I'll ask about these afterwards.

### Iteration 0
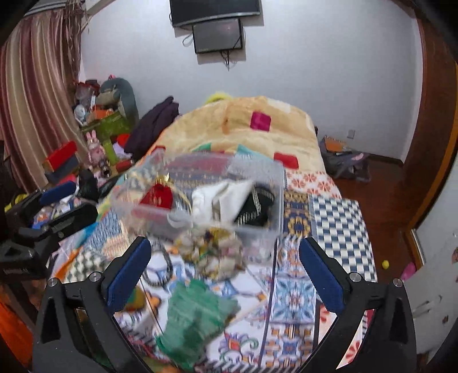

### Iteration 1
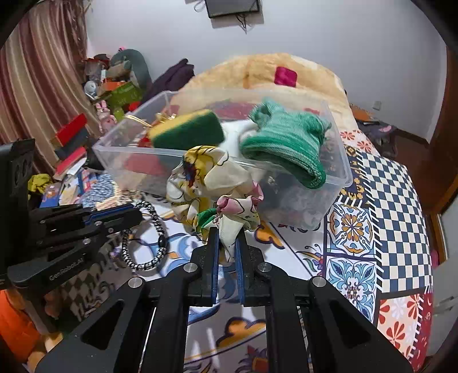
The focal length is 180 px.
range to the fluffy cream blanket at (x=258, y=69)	552 mm.
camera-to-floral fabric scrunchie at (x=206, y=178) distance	110 mm.
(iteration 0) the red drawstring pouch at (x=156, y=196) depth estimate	266 mm.
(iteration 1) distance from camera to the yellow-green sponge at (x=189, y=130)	149 mm.
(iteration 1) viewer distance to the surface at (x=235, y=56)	1165 mm.
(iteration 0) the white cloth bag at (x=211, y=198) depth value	256 mm.
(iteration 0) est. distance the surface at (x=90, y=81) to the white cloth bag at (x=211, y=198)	2136 mm.
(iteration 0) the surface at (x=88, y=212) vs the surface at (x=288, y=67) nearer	The surface at (x=88, y=212).
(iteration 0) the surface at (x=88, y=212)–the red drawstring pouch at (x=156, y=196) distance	157 mm.
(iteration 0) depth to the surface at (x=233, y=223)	245 mm.
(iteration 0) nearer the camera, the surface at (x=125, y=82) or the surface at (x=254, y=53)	The surface at (x=254, y=53).
